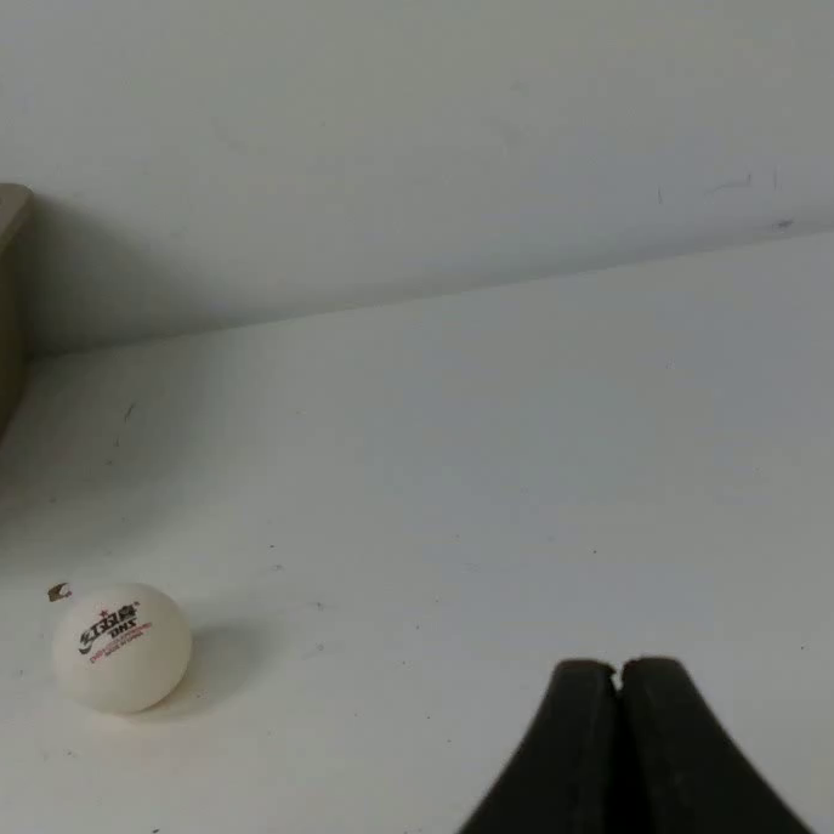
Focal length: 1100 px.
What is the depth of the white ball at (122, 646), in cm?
32.7
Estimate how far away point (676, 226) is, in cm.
56.9
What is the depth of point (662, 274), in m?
0.564
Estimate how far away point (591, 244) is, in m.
0.568
